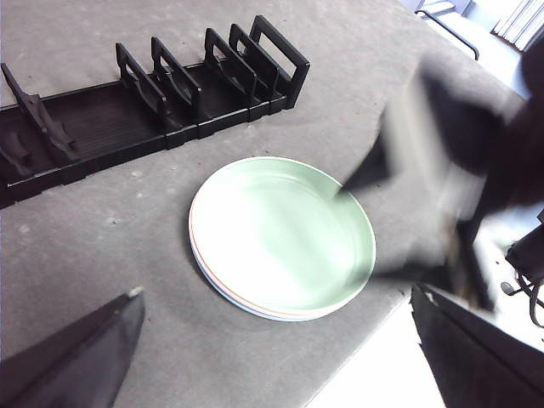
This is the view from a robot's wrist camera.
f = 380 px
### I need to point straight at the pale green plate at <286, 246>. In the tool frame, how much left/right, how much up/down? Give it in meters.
right: 0.008 m; down: 0.129 m

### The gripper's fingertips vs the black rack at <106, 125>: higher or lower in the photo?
lower

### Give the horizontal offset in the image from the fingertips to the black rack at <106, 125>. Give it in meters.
left: 0.209 m

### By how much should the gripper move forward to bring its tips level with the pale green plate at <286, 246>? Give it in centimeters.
approx. 29.1 cm

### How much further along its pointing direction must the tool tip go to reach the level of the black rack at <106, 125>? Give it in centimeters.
approx. 36.9 cm

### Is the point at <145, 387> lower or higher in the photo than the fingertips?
lower

